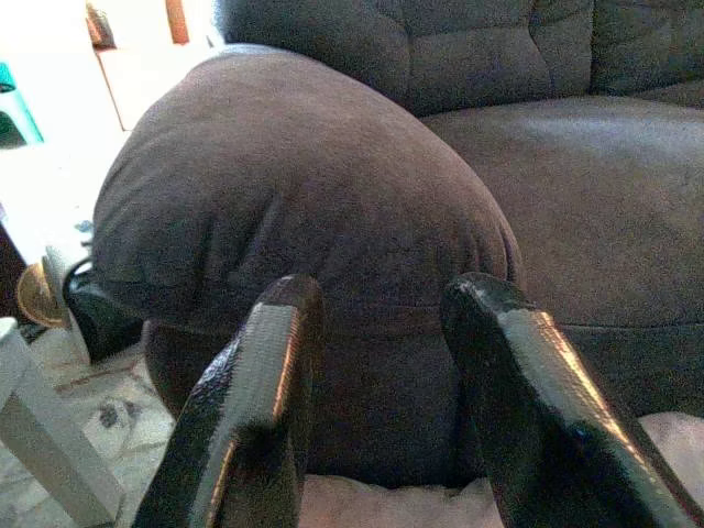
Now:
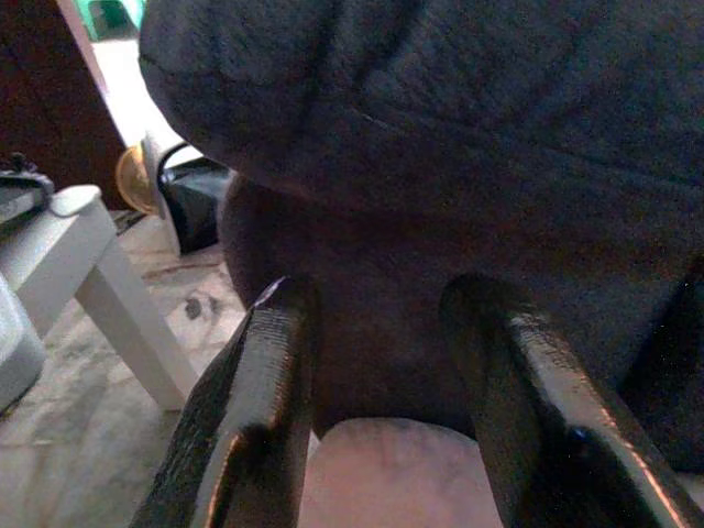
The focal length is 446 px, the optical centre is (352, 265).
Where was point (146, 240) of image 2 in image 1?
[51, 353]
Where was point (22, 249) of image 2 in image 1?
out of view
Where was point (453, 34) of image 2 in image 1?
[268, 254]
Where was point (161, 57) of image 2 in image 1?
[108, 274]
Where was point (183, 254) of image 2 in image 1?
[93, 363]
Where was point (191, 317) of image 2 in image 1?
[108, 425]
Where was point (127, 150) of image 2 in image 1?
[27, 267]
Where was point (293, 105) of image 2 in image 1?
[188, 292]
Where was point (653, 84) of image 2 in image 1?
[373, 263]
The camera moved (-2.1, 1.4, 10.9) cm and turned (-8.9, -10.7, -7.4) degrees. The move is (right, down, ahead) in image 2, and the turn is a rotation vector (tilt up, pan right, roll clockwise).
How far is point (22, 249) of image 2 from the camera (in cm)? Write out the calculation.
Same point in image 1: out of view, so can't triangulate
Estimated depth: about 37.5 cm
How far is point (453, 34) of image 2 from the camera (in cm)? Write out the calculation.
Same point in image 1: (268, 254)
Lens distortion: small
With the camera's turn undone = (268, 254) rotated by (8.9, 10.7, 7.4) degrees = (358, 179)
Disparity in y = 179 - 34 = 145 px
Pixels from centre = 179 - 265 = -86 px
Depth = (focal length * move down - pixels from centre * move ahead) / disparity = (446 * 1.4 - (-86) * 10.9) / 145 = (624.4 - (-937.4)) / 145 = 1561.8 / 145 = 10.8 cm
